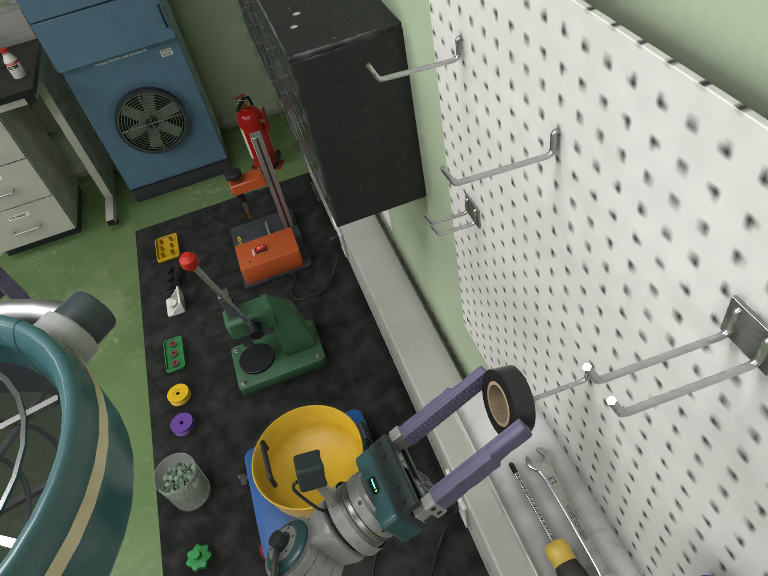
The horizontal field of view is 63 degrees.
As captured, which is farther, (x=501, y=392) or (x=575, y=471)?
(x=575, y=471)

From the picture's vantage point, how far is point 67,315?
1.267 feet

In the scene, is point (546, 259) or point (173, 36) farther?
point (173, 36)

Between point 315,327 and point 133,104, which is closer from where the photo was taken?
point 315,327

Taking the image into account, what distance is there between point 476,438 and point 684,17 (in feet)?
1.773

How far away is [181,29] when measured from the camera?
11.809ft

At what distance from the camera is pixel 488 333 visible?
0.879 m

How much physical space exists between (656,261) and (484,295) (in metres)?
0.434

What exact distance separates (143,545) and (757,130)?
96.25 inches

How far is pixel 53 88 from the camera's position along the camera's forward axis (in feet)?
10.758

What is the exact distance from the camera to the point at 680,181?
0.344 metres

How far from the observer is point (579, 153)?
1.451 ft

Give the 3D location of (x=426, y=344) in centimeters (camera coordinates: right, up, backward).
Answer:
(9.0, -12.0, -131.9)

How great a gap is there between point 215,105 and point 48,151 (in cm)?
101.9

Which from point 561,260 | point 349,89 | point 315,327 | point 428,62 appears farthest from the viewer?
point 315,327

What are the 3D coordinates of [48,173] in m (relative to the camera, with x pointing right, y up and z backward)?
(-1.824, 0.623, -3.379)

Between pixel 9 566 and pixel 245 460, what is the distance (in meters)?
1.082

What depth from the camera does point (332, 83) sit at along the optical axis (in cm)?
85.3

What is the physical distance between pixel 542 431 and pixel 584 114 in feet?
1.456

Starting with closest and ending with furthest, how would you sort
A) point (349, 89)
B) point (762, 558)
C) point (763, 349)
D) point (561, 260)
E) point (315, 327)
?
point (763, 349)
point (762, 558)
point (561, 260)
point (349, 89)
point (315, 327)

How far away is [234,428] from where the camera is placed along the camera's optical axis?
145.2 cm

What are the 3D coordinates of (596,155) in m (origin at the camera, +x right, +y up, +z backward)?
(0.144, 0.090, -0.421)

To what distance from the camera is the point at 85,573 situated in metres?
0.297
